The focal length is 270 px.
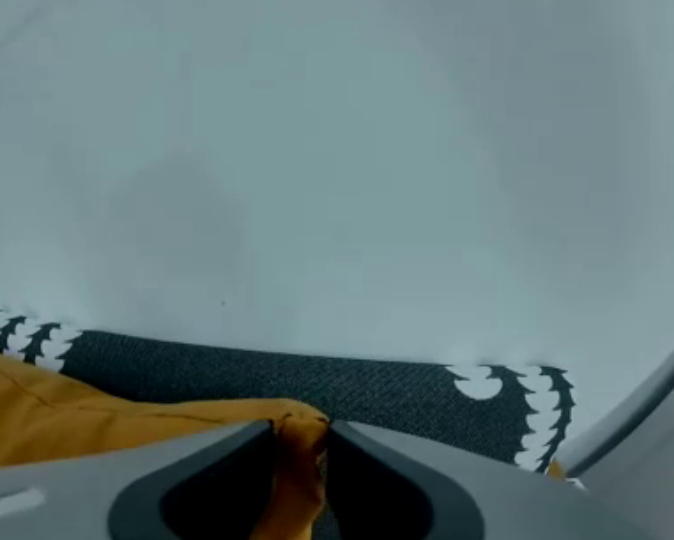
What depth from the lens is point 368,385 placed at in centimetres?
19.7

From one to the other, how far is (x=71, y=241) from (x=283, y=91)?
23.6cm

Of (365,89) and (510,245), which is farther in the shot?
(510,245)

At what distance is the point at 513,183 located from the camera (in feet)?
0.639

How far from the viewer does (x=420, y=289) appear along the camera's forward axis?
21.3 centimetres

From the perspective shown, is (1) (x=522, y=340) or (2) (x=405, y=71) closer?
(2) (x=405, y=71)

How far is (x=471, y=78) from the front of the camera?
17.3 centimetres

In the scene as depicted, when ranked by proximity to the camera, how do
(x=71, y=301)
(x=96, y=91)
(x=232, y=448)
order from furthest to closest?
(x=71, y=301)
(x=96, y=91)
(x=232, y=448)

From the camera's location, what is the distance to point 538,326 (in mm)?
228

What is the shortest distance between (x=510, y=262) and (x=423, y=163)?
0.111 m

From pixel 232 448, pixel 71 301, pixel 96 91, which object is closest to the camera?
pixel 232 448

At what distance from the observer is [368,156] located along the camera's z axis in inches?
7.34

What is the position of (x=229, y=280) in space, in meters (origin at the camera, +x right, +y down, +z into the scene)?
(-0.087, 0.007, 0.203)

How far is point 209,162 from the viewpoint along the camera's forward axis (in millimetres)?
181

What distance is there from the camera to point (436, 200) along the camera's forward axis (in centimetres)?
19.7

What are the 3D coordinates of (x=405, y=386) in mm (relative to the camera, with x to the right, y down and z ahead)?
(57, 92, 199)

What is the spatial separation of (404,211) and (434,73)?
0.106 m

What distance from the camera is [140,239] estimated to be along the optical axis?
7.49 inches

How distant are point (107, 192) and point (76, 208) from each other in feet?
0.139

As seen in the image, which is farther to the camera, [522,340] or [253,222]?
[522,340]

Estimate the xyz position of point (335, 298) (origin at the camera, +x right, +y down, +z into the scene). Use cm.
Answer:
(-0.1, 2.2, 21.1)

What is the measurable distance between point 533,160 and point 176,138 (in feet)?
0.918

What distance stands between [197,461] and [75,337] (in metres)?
0.251
